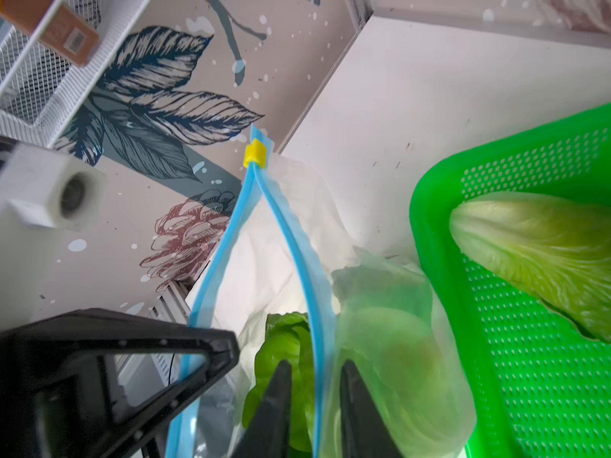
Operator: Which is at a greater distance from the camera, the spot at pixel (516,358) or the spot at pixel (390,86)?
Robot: the spot at pixel (390,86)
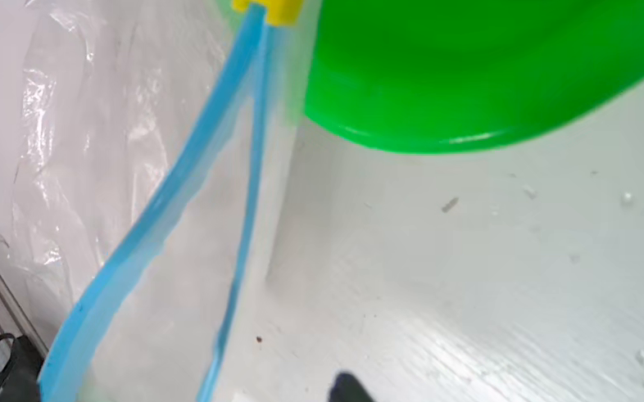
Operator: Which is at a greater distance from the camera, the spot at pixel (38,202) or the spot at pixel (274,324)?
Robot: the spot at pixel (38,202)
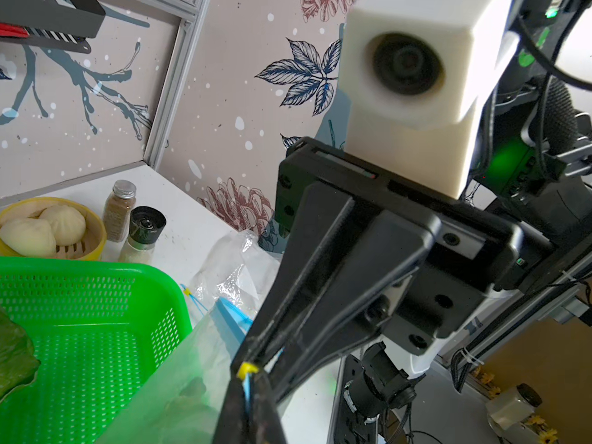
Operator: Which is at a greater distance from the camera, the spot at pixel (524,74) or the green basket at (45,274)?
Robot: the green basket at (45,274)
